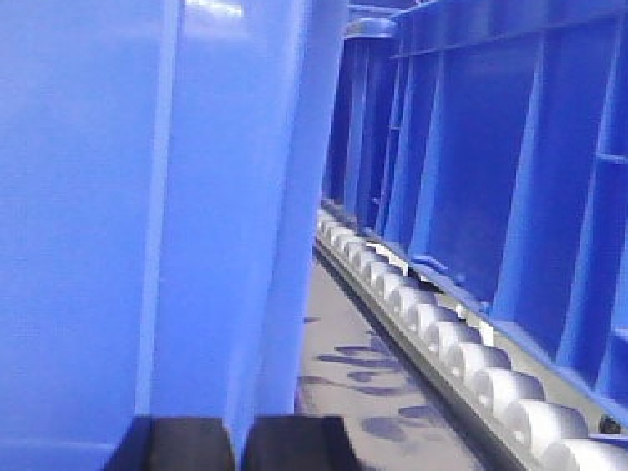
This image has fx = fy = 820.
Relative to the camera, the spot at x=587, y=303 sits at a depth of 304mm.
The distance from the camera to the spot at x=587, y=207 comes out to 307mm.
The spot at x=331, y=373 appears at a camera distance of 353mm.
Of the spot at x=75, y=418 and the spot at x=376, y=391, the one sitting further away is the spot at x=376, y=391.
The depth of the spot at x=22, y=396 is 188mm.
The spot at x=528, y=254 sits 363mm from the camera.
